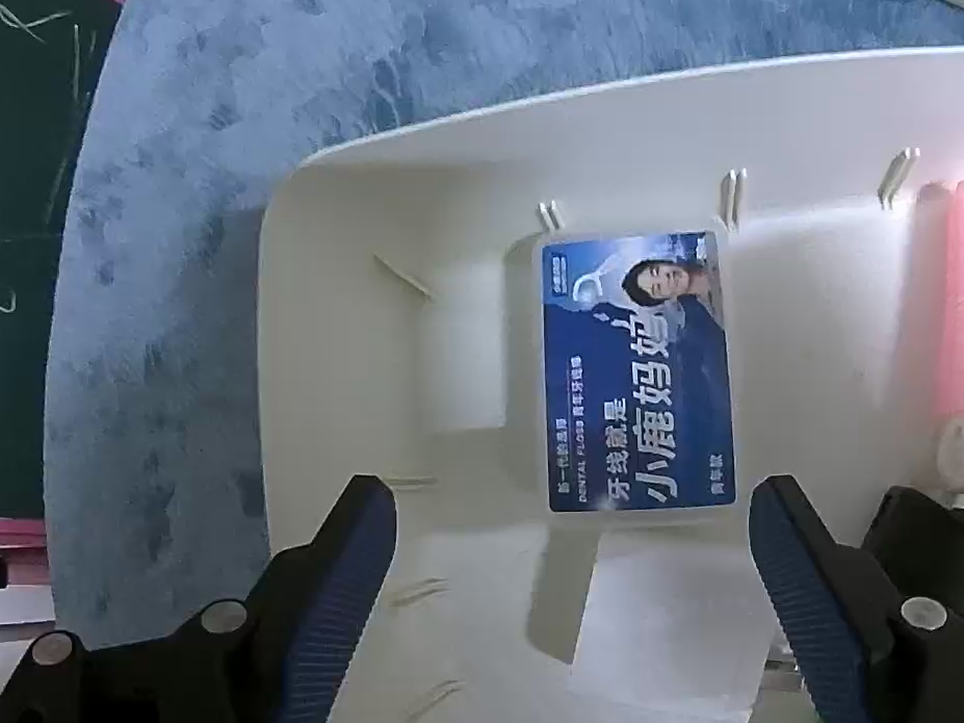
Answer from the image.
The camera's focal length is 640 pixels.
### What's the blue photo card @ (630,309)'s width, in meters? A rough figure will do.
0.05 meters

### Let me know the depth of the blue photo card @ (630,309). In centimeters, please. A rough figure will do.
17 centimeters

